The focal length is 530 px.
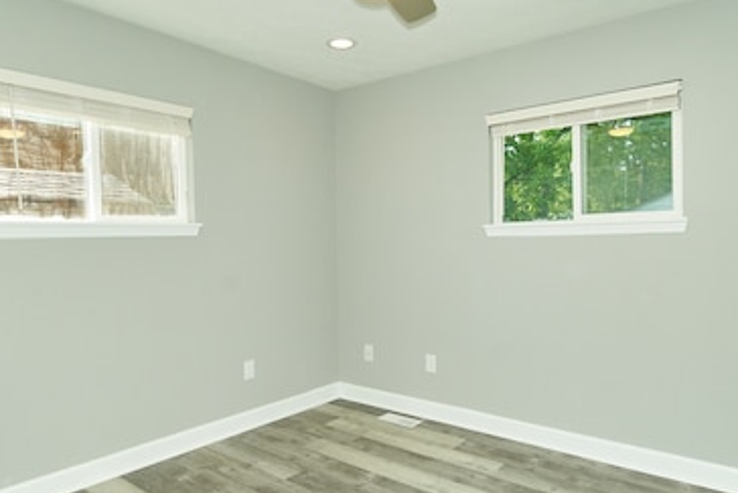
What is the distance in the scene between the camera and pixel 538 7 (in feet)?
8.98

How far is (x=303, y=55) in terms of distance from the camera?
3391 millimetres

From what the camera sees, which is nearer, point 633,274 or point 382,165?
point 633,274

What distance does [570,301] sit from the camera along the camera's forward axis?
3.12 meters

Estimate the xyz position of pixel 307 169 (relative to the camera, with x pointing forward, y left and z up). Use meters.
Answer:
(3.99, 0.47, 0.58)

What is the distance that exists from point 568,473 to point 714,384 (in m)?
0.86

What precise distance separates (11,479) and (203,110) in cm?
221

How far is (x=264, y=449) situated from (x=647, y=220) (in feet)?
8.32

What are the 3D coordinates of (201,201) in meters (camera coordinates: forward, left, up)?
(3.27, 1.05, 0.28)

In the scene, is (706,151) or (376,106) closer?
(706,151)

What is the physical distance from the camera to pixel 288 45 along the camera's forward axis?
10.5 ft

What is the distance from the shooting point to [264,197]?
368 centimetres

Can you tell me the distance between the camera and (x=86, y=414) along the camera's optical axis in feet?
8.92

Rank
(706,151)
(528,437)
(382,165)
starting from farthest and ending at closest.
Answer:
(382,165), (528,437), (706,151)

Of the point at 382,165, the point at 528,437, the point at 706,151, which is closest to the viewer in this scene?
the point at 706,151

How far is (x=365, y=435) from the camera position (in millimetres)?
3417

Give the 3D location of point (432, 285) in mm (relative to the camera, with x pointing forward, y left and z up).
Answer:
(3725, -441, -271)

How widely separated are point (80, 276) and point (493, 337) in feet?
8.06

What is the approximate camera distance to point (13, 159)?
2.50 m

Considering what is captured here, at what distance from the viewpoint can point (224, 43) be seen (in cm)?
318

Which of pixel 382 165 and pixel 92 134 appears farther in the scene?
pixel 382 165

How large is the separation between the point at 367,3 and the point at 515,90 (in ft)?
3.84

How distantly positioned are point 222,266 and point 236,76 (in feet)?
4.12
